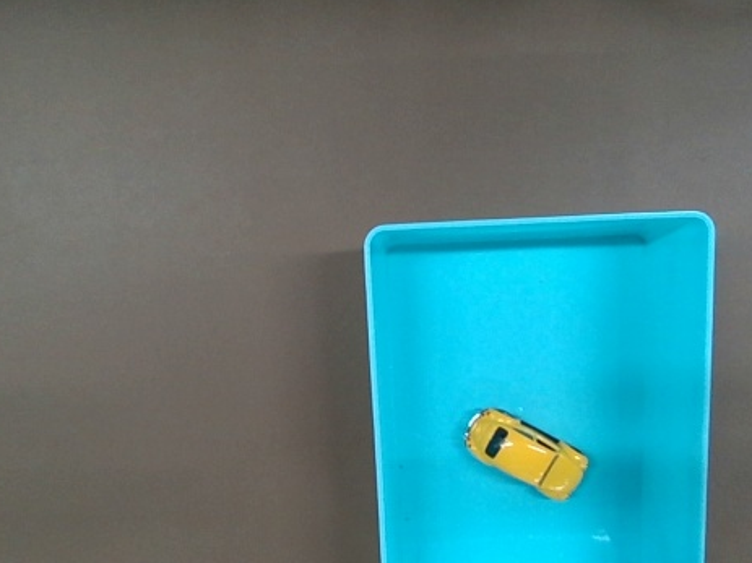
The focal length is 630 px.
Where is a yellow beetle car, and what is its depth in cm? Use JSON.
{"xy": [504, 443], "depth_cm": 52.2}
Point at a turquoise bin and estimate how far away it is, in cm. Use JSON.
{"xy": [569, 323], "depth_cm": 54.1}
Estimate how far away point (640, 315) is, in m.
0.54
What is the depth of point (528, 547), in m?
0.57
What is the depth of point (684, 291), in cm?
46.4
